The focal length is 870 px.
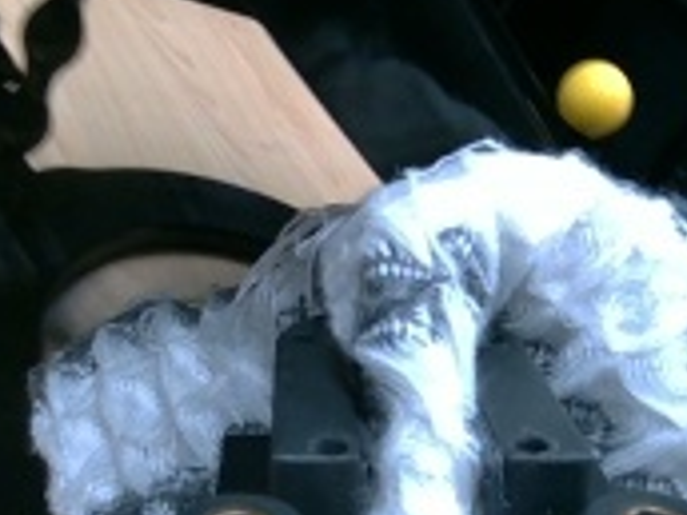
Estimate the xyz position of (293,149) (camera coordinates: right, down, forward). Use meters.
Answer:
(-0.029, -0.060, 0.499)

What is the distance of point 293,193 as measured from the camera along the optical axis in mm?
463

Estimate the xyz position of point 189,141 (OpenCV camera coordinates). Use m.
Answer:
(-0.079, -0.058, 0.447)

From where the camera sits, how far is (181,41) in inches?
20.87

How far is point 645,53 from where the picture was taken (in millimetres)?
1530

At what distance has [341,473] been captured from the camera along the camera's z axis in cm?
7.5

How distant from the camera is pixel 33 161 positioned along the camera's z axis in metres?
0.367

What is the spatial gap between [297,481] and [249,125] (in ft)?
1.418

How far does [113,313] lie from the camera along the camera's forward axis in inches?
12.74

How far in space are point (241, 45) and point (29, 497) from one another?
39.3cm

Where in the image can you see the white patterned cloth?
[673,325]

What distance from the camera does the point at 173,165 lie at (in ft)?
1.384

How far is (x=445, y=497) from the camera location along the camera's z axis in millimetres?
78
